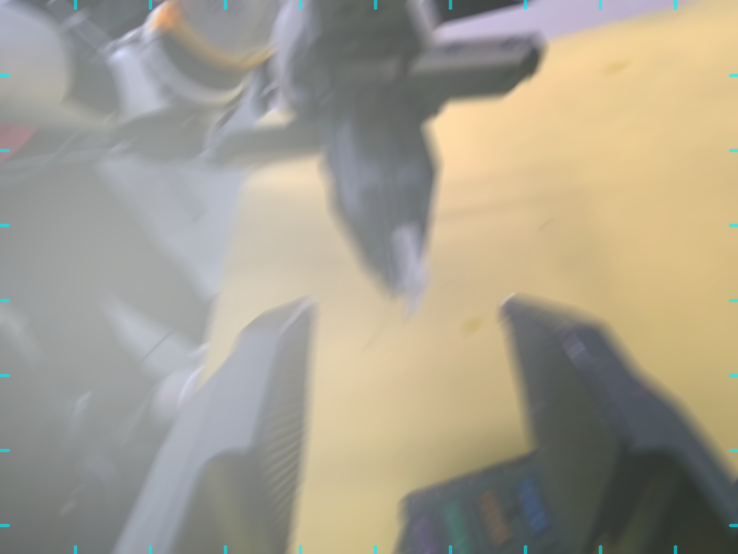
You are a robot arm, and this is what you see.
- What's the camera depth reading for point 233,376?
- About 2.7 inches.
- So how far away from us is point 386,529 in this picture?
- About 8.4 inches.
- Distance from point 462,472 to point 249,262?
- About 8.5 inches, straight-line.
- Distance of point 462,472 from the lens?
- 8.7 inches.
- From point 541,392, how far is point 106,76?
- Estimated: 12.3 inches.
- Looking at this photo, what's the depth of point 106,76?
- I'd say 11.0 inches.
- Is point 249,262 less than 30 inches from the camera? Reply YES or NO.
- YES
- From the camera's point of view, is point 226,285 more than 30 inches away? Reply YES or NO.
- NO
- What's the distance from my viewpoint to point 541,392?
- Maybe 3.3 inches.
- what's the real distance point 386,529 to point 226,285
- The distance is about 8.1 inches.
